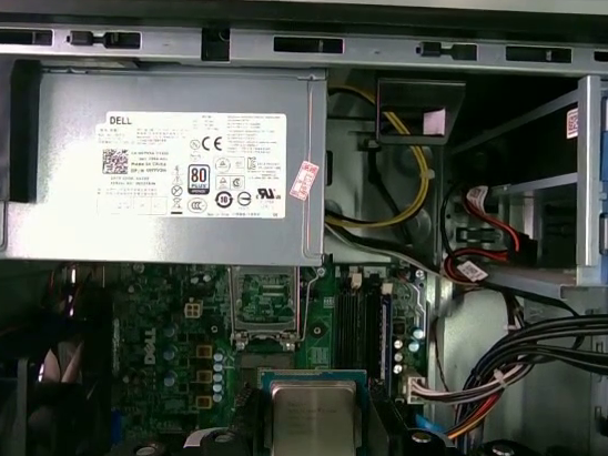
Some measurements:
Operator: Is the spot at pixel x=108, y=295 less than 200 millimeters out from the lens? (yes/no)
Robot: no
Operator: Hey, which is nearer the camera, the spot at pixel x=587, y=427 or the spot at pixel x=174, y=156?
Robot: The spot at pixel x=174, y=156 is nearer.
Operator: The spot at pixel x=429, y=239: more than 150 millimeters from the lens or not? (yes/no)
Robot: yes
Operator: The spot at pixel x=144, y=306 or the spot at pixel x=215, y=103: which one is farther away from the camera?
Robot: The spot at pixel x=144, y=306 sits farther back.
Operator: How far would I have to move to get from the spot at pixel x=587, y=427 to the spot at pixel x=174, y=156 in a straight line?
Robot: ~379 millimeters
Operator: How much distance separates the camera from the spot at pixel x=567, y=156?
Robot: Maybe 202 millimeters.
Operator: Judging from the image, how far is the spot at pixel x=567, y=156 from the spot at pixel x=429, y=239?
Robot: Roughly 144 millimeters in a straight line.
